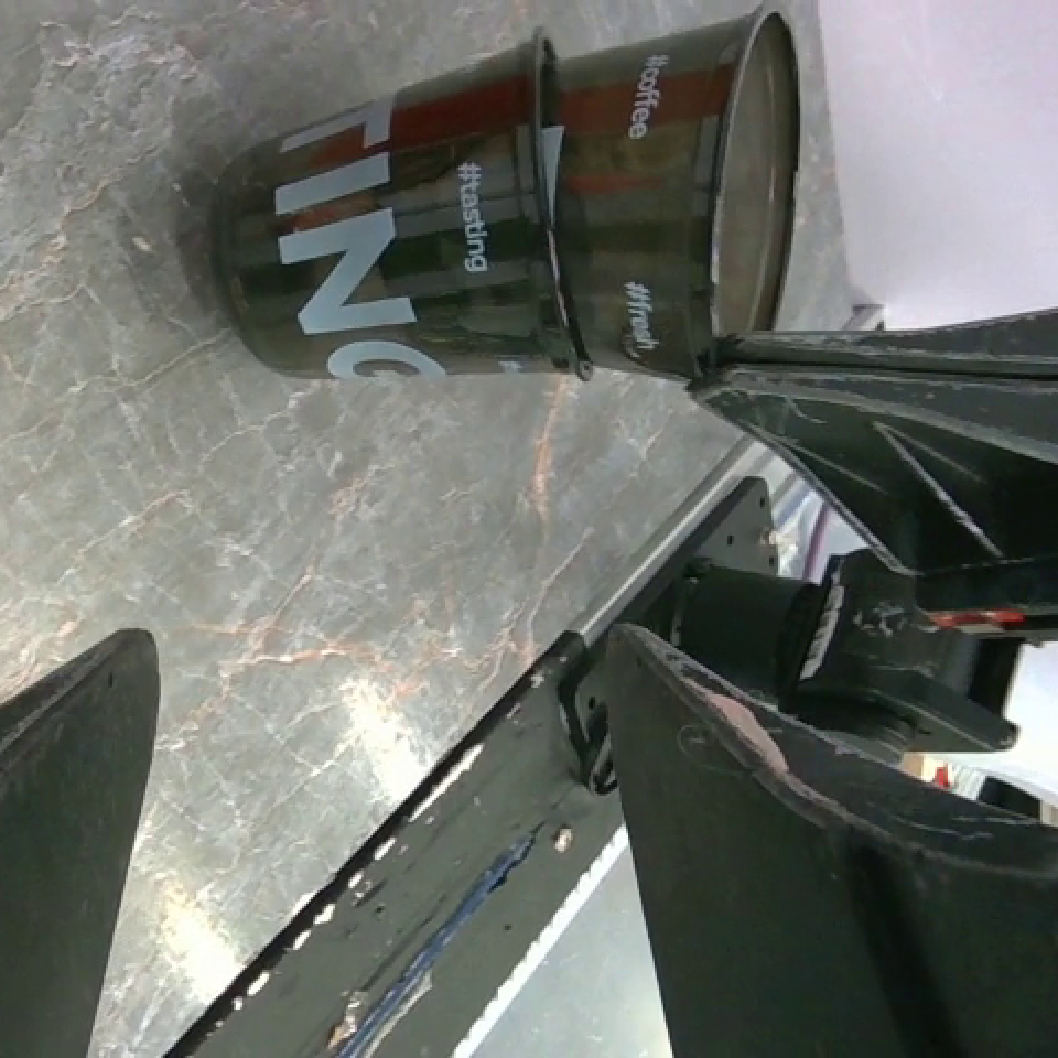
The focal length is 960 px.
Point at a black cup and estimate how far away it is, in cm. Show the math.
Position in the image: (384, 241)
Edge pixels: (380, 99), (398, 374)
Apparent size = sqrt((398 - 380)**2 + (374 - 99)**2) = 276 px
Real size ~ 6.9 cm
Depth = focal length * real size / apparent size = 960 * 6.9 / 276 = 24.0 cm
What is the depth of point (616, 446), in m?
0.445
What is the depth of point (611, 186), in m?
0.198
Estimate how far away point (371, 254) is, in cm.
23.7
